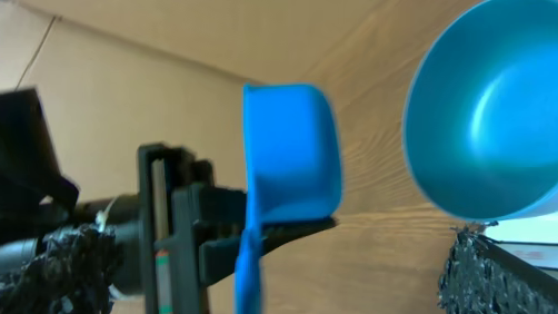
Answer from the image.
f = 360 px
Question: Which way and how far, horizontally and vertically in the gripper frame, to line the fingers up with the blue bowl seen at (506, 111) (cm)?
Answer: right by 18.9; down by 5.3

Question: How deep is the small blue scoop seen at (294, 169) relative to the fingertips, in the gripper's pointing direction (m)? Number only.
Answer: 0.085

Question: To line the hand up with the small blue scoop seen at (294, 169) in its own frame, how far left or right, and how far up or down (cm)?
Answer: right by 0.4; down by 3.0

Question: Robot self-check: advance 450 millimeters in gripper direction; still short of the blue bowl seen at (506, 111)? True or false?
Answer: false

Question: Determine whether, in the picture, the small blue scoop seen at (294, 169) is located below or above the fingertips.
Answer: above

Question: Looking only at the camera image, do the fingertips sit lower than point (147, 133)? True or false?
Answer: true

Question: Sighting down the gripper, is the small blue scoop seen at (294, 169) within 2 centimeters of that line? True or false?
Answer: false

